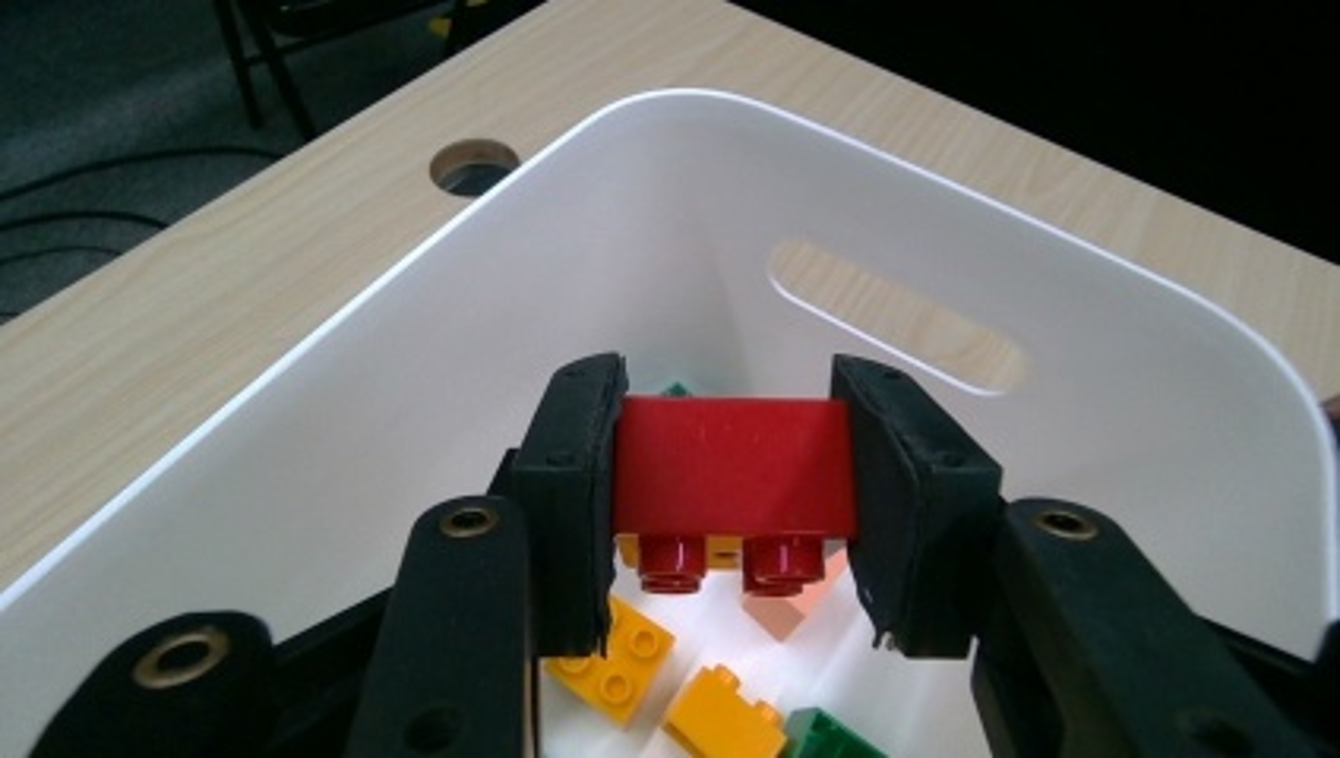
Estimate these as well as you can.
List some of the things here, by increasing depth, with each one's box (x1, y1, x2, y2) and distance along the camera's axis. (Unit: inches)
orange toy brick: [544, 597, 676, 726]; 8.5 in
white plastic bin: [0, 92, 1337, 755]; 8.5 in
orange toy brick: [743, 550, 847, 641]; 9.6 in

